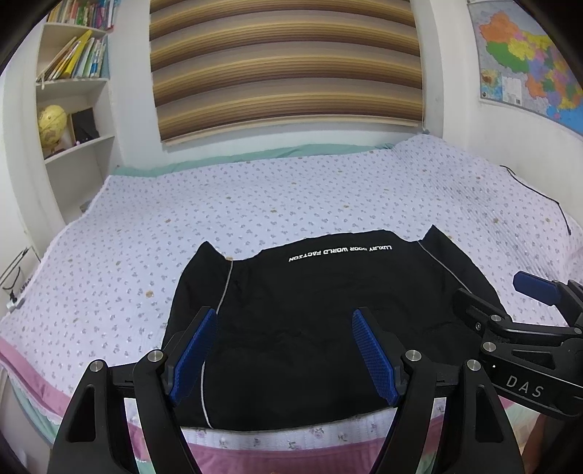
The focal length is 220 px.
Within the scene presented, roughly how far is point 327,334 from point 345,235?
0.20m

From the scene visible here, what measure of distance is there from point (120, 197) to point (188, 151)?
415 millimetres

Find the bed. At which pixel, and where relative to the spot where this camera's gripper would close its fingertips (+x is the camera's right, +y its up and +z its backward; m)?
(182, 226), offset (-0.323, 0.099, -0.499)

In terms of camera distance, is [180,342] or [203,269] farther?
[203,269]

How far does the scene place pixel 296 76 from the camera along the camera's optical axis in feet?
2.63

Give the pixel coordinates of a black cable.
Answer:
(539,193)

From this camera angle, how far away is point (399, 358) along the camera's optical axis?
73mm

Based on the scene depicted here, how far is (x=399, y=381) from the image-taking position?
6.3 centimetres

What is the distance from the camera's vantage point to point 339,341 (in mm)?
235

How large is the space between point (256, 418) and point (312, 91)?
44.22 inches

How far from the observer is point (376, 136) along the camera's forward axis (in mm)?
997

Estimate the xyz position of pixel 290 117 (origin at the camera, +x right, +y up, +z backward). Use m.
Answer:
(0.010, 0.601, -0.914)

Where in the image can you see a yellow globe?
(53,124)

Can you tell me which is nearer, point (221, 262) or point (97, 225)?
point (221, 262)

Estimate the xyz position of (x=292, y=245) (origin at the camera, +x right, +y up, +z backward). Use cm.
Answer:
(0.8, 0.5, -39.0)

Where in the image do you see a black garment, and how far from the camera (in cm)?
(327, 291), 29.3 cm

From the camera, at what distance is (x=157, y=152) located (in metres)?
0.97

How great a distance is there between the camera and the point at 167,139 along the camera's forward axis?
0.92 meters

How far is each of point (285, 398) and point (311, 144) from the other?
106.2 centimetres

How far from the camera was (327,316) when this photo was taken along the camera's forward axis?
10.37 inches

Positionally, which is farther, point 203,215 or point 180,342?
point 203,215
